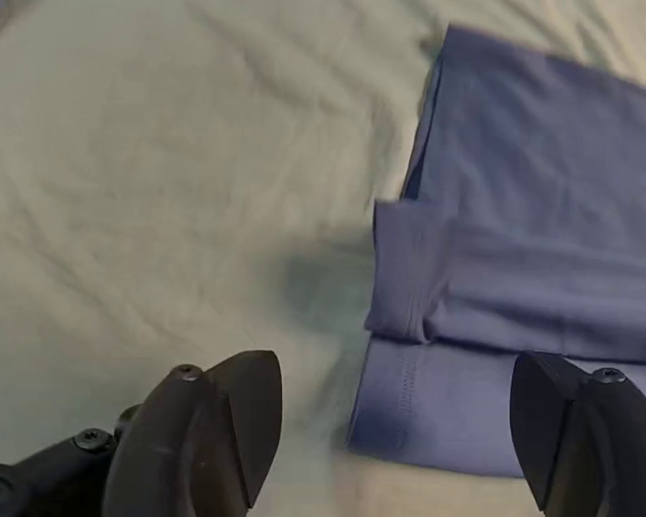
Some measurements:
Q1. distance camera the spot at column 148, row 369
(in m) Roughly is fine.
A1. The camera is 0.16m from the spot at column 148, row 369.

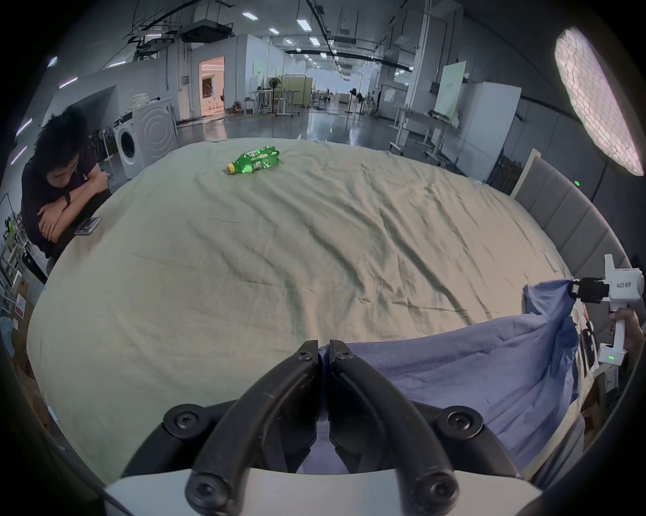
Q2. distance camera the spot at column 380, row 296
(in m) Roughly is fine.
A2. The camera is 0.25m from the spot at column 380, row 296.

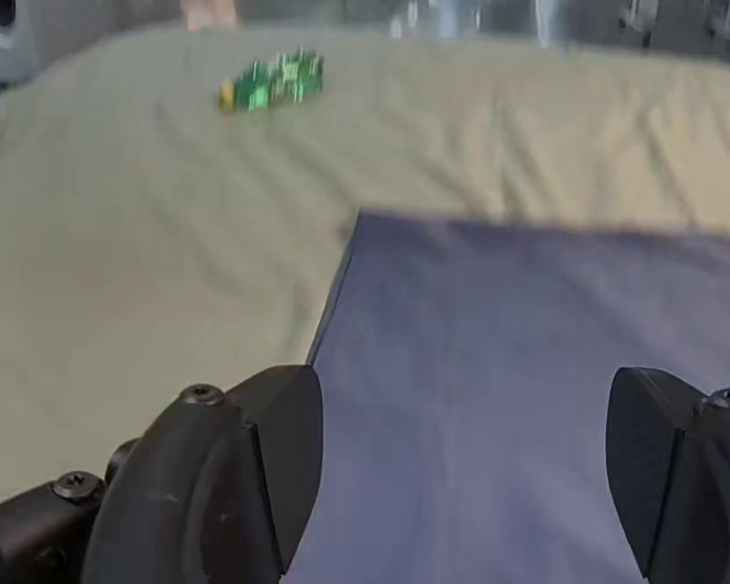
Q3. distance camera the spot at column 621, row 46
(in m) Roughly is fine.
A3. The camera is 2.32m from the spot at column 621, row 46.

